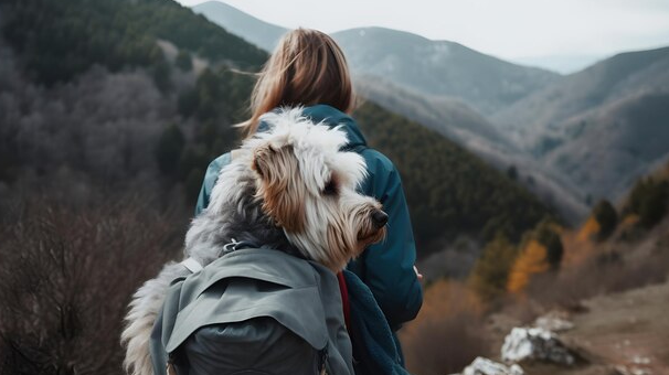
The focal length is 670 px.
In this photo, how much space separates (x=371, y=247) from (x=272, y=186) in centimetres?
49

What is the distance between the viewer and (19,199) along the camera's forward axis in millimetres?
26143

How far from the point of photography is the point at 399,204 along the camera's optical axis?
2.62 meters

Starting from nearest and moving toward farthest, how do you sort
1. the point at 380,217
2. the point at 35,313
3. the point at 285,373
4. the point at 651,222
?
the point at 285,373
the point at 380,217
the point at 35,313
the point at 651,222

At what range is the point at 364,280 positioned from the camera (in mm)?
2591

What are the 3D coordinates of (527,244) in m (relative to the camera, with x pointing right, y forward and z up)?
(18.57, 65.03, -5.48)

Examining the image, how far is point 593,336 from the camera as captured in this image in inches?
611

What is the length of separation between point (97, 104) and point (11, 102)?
8.16 metres

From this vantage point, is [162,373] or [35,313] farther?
[35,313]

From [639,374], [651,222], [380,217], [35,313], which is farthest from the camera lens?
[651,222]

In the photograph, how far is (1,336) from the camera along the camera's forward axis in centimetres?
1362

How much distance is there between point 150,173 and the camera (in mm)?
56081

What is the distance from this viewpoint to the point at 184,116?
218 feet

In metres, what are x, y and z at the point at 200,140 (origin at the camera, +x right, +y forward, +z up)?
(-12.96, 65.00, 4.53)

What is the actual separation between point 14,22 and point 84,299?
43.4 metres

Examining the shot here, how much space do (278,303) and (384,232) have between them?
654 mm

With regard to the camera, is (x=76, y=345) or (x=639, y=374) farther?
(x=76, y=345)

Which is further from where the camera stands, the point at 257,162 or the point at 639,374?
the point at 639,374

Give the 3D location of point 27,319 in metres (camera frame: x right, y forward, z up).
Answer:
(-6.87, 15.03, -2.95)

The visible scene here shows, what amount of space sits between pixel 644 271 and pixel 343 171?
32071 millimetres

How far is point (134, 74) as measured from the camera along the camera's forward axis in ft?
216

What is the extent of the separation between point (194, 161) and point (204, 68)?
577 inches

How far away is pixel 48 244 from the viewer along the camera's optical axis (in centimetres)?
1773
